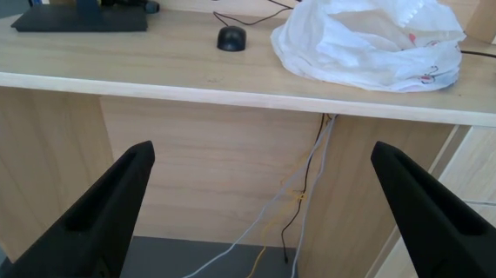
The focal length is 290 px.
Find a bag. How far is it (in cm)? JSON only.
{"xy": [334, 42], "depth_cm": 31.9}
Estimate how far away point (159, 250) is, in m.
1.224
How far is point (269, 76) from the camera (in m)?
0.414
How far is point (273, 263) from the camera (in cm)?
119.1
